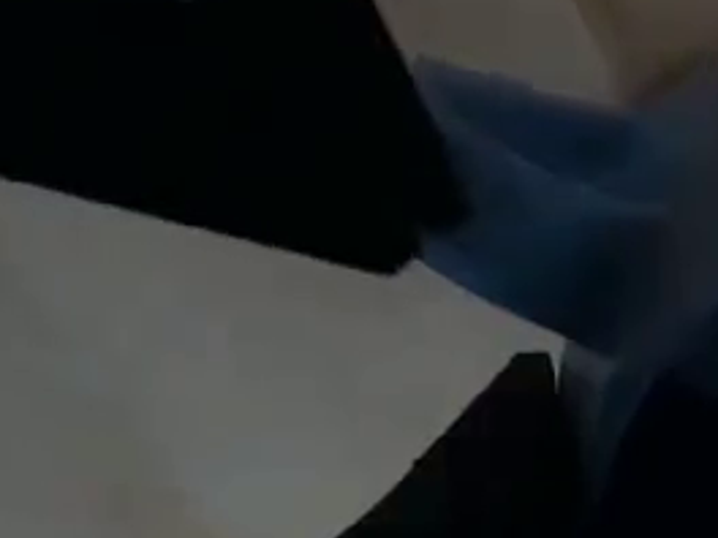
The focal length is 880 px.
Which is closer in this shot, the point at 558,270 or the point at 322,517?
the point at 558,270

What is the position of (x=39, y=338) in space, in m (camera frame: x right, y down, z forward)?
(-0.070, 0.015, 0.211)

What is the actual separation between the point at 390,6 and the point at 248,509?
0.120 meters

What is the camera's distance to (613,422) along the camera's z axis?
8.2 centimetres

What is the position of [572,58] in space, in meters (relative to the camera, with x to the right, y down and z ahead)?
(0.041, -0.040, 0.162)

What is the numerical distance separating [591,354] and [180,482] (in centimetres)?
14.8

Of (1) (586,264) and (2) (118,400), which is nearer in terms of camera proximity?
(1) (586,264)

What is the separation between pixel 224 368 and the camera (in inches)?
7.97

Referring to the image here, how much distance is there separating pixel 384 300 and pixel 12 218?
0.270ft

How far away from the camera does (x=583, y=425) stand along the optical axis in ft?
0.278

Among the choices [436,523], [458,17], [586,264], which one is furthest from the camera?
[458,17]

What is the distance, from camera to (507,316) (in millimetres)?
183

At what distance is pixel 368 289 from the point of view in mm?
188

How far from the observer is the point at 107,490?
0.222 m

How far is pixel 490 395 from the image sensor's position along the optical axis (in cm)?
8.8

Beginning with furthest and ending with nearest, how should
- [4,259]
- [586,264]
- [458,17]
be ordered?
[4,259] → [458,17] → [586,264]

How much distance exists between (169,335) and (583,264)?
12.8 cm

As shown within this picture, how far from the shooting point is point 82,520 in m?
0.226

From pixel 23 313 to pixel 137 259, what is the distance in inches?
1.25

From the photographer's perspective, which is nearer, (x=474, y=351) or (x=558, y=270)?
(x=558, y=270)

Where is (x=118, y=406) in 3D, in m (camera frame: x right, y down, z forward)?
(-0.053, 0.031, 0.213)

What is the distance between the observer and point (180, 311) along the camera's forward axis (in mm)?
200

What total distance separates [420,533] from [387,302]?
12.7cm
